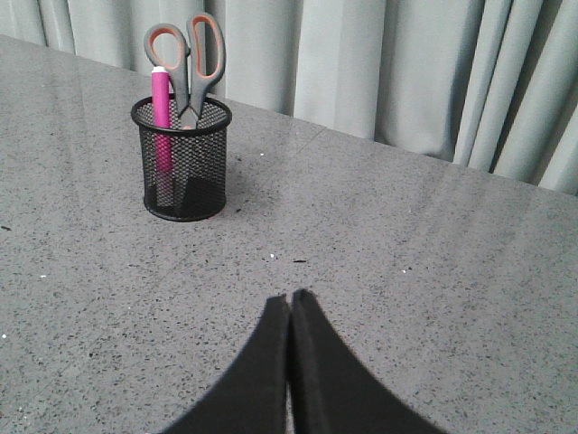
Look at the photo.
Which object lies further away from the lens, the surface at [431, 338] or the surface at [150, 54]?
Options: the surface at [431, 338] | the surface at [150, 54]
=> the surface at [150, 54]
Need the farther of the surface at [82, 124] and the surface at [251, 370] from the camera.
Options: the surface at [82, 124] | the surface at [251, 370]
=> the surface at [82, 124]
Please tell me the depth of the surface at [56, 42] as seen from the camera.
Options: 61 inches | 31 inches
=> 31 inches
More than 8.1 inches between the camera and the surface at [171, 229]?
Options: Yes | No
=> Yes
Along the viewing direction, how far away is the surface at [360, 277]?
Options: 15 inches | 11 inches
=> 15 inches
